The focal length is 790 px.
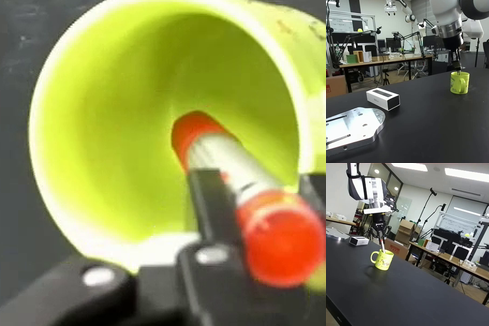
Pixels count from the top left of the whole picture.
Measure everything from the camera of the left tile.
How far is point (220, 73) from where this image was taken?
0.306m

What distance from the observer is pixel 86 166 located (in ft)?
0.818

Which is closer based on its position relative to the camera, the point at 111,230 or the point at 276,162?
the point at 111,230

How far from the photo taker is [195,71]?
30.7 centimetres

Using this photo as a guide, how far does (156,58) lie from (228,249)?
16.0 centimetres

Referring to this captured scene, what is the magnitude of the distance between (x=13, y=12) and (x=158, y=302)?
0.250 meters

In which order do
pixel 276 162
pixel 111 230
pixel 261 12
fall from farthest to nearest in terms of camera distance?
pixel 276 162 → pixel 111 230 → pixel 261 12

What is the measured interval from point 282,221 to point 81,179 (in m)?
0.104

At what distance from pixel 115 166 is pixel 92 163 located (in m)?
0.015

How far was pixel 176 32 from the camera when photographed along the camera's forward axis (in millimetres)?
275

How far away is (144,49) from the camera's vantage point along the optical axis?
0.263 meters

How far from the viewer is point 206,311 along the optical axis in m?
0.106

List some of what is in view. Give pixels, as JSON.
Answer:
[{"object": "marker", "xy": [230, 160]}]

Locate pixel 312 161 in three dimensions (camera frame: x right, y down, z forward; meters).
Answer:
(0.038, 0.000, 0.205)

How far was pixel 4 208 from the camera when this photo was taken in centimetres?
36.4

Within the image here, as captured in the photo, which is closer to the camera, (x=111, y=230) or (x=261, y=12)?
(x=261, y=12)

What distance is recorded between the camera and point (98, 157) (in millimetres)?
257

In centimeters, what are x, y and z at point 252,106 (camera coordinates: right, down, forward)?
(3.4, -2.2, 30.5)
